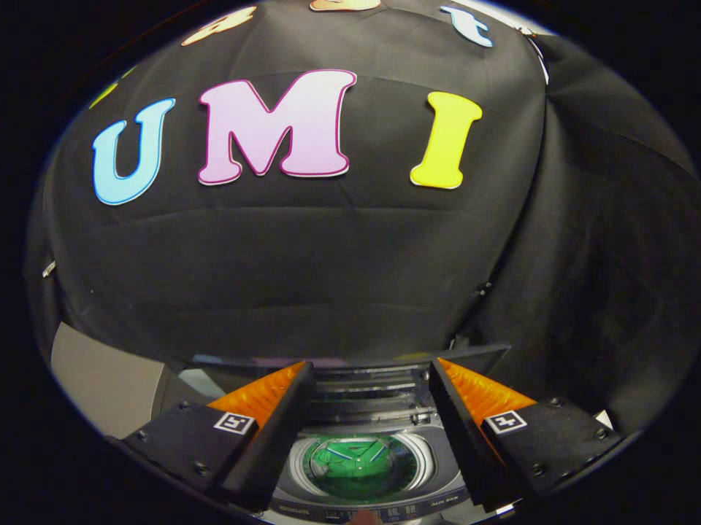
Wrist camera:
Say whether the point at 431,256 is located less than 100 cm from the camera that shot this. (Y/N)
Y

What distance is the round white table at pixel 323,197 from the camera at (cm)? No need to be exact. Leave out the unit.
not in frame

